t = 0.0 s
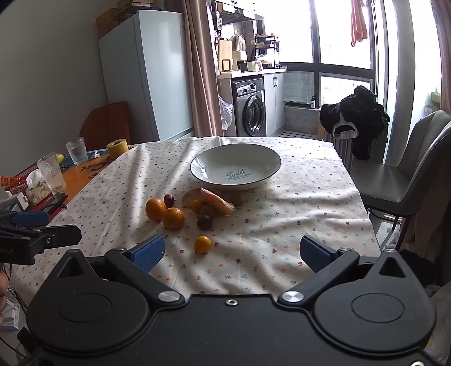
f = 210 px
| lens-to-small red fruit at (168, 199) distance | 40 centimetres |
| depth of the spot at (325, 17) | 183 centimetres |
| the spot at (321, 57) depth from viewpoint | 221 centimetres |
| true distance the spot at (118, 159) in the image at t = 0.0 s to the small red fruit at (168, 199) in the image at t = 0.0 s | 36 centimetres |
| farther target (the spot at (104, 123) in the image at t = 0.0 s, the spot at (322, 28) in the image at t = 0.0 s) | the spot at (322, 28) in the image at t = 0.0 s |
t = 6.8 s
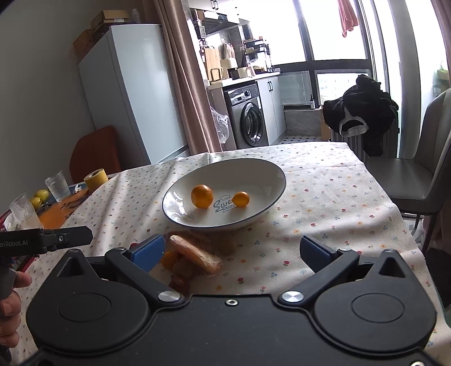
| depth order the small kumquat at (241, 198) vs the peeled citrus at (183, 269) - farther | the small kumquat |
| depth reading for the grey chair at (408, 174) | 75 centimetres |
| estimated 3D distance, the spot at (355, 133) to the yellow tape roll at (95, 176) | 121 centimetres |
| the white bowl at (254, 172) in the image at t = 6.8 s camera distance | 39 centimetres |
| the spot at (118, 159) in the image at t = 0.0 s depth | 63 centimetres |
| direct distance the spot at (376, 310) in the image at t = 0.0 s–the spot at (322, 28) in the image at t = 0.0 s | 303 centimetres |
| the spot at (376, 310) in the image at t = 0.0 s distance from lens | 4 centimetres |
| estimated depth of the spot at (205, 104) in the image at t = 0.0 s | 137 centimetres |
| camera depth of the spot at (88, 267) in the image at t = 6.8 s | 6 centimetres |
